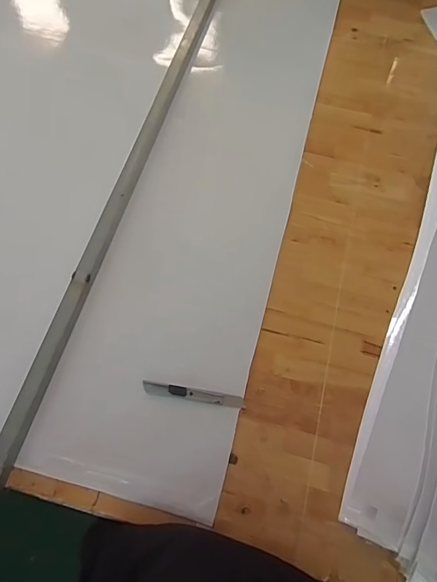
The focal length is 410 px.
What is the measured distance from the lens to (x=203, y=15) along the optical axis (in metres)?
1.06

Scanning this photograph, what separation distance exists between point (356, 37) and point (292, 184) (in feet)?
1.64

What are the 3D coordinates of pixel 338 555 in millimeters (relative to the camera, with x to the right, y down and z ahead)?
(178, 392, 601)

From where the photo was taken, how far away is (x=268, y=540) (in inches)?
24.00

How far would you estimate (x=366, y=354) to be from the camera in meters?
0.73

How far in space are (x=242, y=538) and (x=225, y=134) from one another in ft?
2.54

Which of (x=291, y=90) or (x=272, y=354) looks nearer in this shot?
(x=272, y=354)

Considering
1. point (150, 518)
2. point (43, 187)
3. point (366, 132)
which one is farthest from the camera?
point (43, 187)

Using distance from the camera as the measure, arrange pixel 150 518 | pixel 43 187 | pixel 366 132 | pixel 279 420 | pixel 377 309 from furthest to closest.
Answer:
pixel 43 187
pixel 366 132
pixel 377 309
pixel 279 420
pixel 150 518

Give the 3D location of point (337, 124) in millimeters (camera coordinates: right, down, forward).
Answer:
(273, -382, 947)

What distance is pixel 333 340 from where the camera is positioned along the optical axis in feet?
2.41

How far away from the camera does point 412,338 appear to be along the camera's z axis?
2.219 feet

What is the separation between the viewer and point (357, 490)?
0.61m

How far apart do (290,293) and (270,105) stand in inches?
19.07

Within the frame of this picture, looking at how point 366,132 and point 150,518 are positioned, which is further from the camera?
point 366,132

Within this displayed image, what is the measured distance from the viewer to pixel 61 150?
4.273ft

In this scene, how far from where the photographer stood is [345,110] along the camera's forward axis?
0.97 m

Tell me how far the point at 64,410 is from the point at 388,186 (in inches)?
30.59

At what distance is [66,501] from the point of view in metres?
0.62

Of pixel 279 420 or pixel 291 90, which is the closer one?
pixel 279 420

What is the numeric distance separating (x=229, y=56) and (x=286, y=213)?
0.53 metres

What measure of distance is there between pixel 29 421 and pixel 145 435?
0.19m

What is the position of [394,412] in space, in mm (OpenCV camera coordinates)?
(273, 189, 635)
